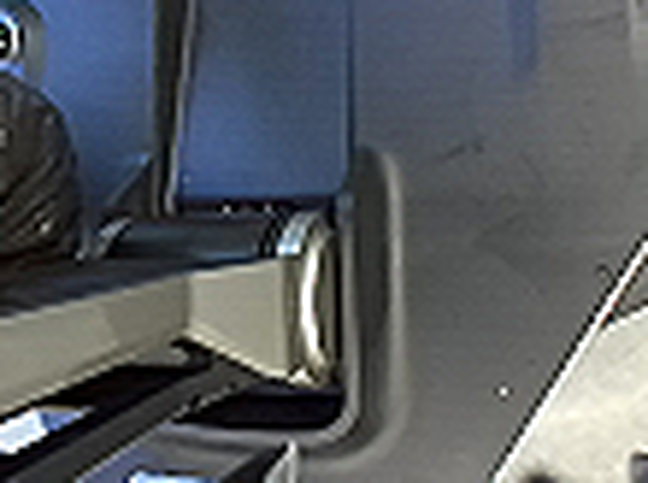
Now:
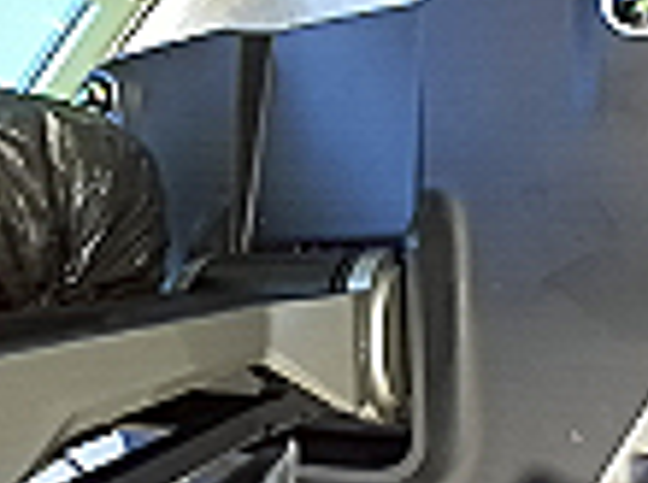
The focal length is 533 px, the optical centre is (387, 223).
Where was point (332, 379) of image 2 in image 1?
[261, 347]
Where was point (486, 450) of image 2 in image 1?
[423, 405]
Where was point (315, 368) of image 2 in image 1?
[243, 337]
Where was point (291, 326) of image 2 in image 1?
[216, 296]
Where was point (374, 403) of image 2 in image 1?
[306, 367]
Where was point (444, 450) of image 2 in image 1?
[379, 407]
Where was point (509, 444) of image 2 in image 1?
[445, 398]
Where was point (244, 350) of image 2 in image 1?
[165, 324]
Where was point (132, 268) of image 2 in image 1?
[35, 237]
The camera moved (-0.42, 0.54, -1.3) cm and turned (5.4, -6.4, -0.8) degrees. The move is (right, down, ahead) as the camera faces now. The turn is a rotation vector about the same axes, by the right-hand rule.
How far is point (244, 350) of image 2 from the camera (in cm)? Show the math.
In image 1: (165, 324)
Lens distortion: small
Without the rotation = (165, 324) rotated by (-5.4, 6.4, 0.8) degrees = (226, 369)
Parallax in y = 369 − 350 = 19 px
Pixels from centre = 369 − 223 = 146 px
Depth = (focal length × move down − pixels from centre × move ahead) / parallax = (533 × 0.54 − 146 × (-1.3)) / 19 = (287.82 − (-189.8)) / 19 = 477.62 / 19 = 25.1 cm
